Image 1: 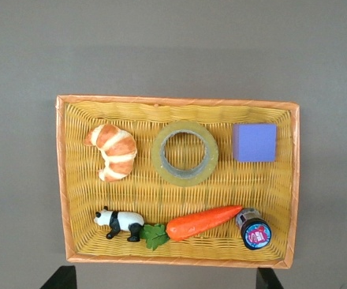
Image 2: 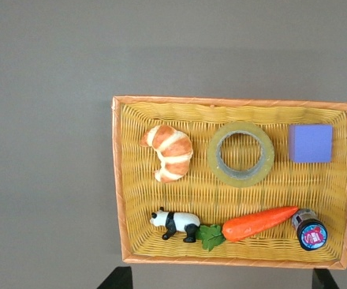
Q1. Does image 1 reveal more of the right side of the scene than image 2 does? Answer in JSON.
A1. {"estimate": "yes"}

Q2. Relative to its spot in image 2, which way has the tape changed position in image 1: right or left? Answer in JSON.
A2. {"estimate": "left"}

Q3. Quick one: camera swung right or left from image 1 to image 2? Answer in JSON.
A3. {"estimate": "left"}

